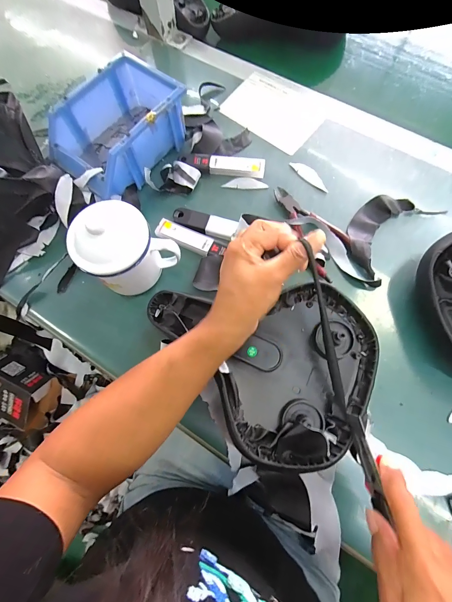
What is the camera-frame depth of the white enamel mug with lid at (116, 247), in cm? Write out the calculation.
Edge pixels: (78, 213), (156, 283)
Real span parallel to the image plane ≈ 11.9 cm
Span in pixels = √((156 − 78)² + (283 − 213)²) = 105 px
Focal length ≈ 280 px
Distance = focal length × real span ÷ span in pixels = 280 × 11.9 ÷ 105 = 31.7 cm
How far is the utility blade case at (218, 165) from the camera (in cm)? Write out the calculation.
Edge pixels: (180, 160), (265, 169)
Real span parallel to the image plane ≈ 12.5 cm
Span in pixels = √((265 − 180)² + (169 − 160)²) = 85 px
Distance = focal length × real span ÷ span in pixels = 280 × 12.5 ÷ 85 = 41.2 cm
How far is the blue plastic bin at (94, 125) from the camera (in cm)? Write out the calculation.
Edge pixels: (168, 75), (70, 175)
Real span parallel to the image plane ≈ 19.5 cm
Span in pixels = √((168 − 70)² + (175 − 75)²) = 140 px
Distance = focal length × real span ÷ span in pixels = 280 × 19.5 ÷ 140 = 39.0 cm
